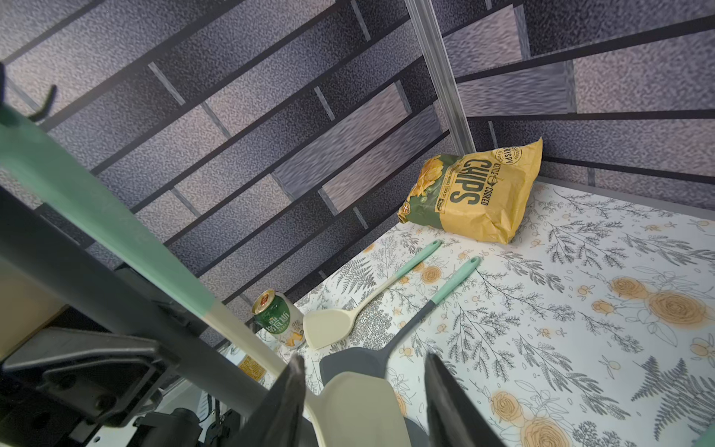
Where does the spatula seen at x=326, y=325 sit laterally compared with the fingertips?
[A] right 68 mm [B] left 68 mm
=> [B] left 68 mm
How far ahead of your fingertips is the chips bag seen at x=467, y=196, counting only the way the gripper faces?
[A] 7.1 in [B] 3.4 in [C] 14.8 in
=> [C] 14.8 in
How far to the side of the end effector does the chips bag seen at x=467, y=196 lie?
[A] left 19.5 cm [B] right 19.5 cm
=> [B] right 19.5 cm
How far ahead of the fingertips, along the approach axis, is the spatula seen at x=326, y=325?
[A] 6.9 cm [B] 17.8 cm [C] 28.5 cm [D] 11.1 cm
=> [C] 28.5 cm
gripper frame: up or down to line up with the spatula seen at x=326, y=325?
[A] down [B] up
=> [A] down
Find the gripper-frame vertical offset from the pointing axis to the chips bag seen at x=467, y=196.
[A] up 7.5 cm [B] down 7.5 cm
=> [B] down 7.5 cm
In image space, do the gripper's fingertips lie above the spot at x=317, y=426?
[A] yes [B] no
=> [A] yes
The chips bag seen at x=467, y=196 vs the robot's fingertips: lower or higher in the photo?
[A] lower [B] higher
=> [B] higher
